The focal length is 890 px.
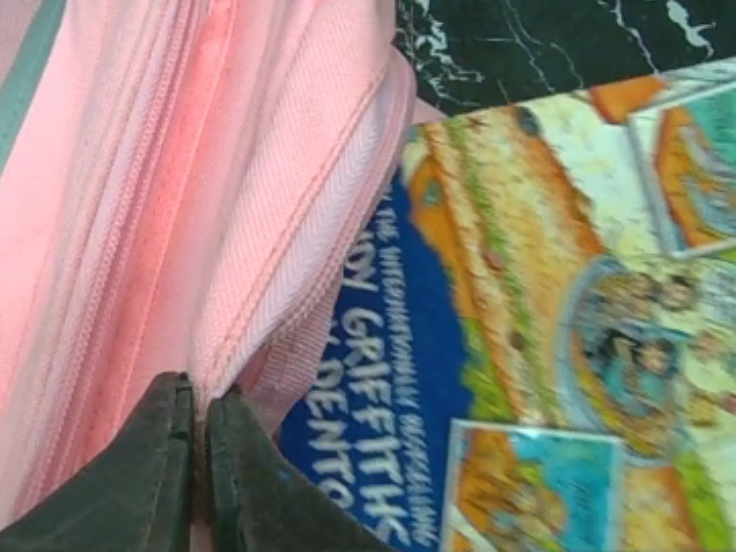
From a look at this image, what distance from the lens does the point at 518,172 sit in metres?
0.24

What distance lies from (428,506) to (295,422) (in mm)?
42

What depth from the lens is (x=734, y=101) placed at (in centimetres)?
22.3

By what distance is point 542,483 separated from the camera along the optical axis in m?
0.22

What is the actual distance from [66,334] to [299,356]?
0.140 ft

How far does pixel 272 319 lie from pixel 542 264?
0.350ft

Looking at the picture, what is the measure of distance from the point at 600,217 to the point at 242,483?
6.10 inches

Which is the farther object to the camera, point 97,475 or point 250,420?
point 250,420

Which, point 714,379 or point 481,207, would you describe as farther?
point 481,207

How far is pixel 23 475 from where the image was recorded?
14.8cm

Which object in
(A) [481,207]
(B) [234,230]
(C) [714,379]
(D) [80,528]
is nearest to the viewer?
(D) [80,528]

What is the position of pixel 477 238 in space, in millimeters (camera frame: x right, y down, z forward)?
(27, -10, 238)

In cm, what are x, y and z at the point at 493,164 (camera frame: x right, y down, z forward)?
(3.2, -2.9, 24.1)

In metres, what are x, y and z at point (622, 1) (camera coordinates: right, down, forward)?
(0.123, -0.136, 0.467)

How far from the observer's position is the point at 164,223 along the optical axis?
168 mm

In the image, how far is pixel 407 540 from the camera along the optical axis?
0.738ft

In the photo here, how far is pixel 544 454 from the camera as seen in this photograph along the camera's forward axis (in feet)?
0.72

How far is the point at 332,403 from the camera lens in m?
0.24

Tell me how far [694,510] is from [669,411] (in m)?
0.02

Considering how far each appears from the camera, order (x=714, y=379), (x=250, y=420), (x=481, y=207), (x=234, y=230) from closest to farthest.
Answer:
(x=250, y=420) → (x=234, y=230) → (x=714, y=379) → (x=481, y=207)

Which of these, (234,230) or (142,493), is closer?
(142,493)

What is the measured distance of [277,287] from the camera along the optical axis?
0.470ft

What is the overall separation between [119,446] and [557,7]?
41.2 centimetres
